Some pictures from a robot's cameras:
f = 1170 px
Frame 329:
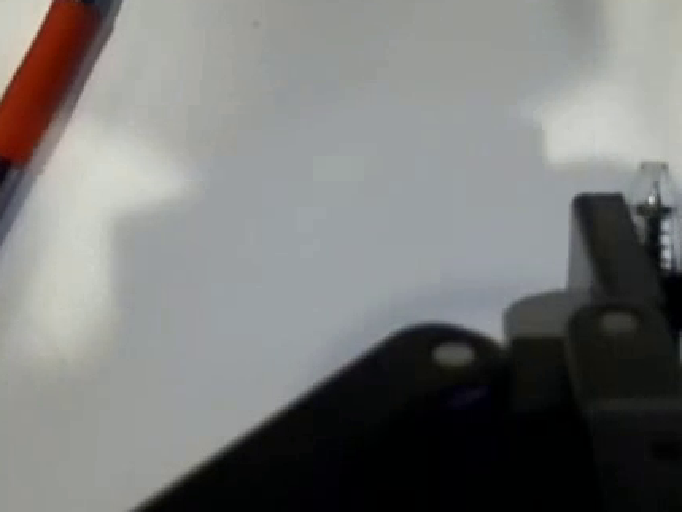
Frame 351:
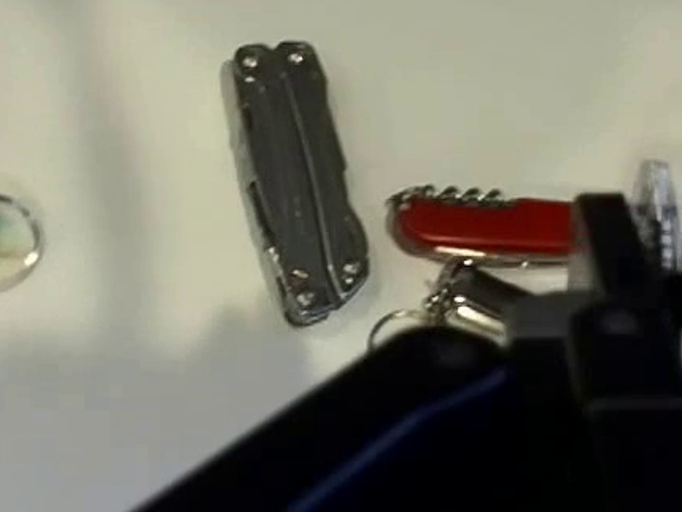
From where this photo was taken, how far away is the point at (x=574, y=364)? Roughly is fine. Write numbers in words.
One hundred nineteen millimetres
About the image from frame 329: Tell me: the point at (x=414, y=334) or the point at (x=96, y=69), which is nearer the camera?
The point at (x=414, y=334)
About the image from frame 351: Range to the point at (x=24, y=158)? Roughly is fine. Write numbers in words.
Three hundred ninety-seven millimetres
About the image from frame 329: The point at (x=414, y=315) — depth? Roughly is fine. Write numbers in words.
Two hundred seventy-two millimetres
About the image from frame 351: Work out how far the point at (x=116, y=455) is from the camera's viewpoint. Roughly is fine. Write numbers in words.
Three hundred seventy-three millimetres
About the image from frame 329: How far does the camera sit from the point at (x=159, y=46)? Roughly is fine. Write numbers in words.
Two hundred seventy-six millimetres
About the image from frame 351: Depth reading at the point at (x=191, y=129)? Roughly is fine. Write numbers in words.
Four hundred seven millimetres
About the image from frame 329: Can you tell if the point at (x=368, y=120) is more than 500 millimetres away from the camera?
No
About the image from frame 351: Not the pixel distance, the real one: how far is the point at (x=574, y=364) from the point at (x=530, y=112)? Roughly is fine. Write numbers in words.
Three hundred thirteen millimetres
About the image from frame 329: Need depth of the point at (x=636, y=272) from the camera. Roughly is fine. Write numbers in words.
One hundred thirty-nine millimetres
